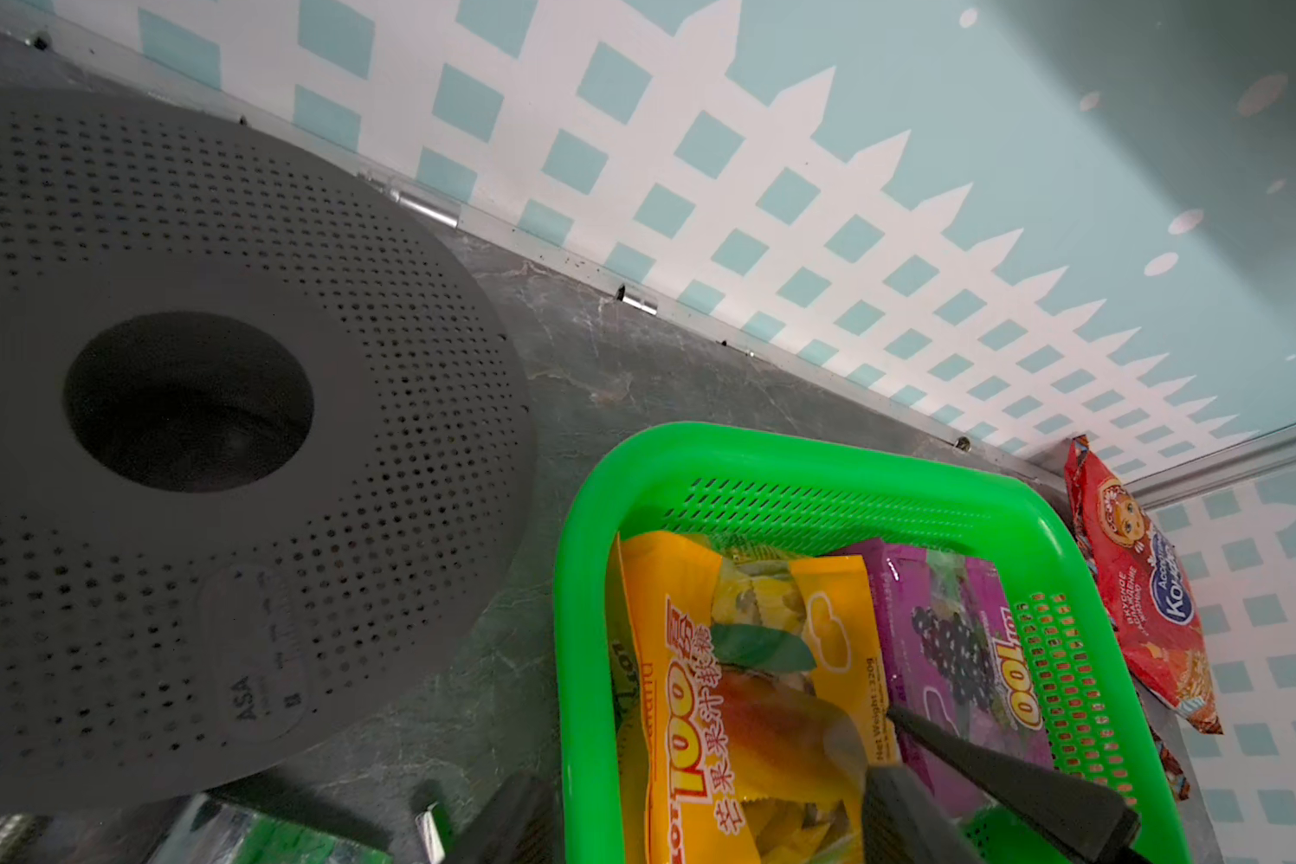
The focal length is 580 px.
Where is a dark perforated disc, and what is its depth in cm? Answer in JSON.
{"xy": [221, 242], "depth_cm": 19.0}
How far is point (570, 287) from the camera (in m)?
0.356
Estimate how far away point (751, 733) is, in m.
0.239
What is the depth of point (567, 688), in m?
0.177
